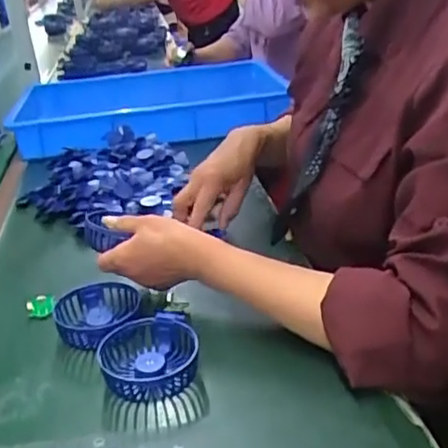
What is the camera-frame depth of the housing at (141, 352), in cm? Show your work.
Edges: (96, 357), (198, 357)
Real span across the line of sight ≈ 9.3 cm
Apparent span = 198 - 96 = 102 px
Focal length ≈ 620 px
Distance from the camera = focal length × real span / apparent span = 620 × 9.3 / 102 = 56.5 cm
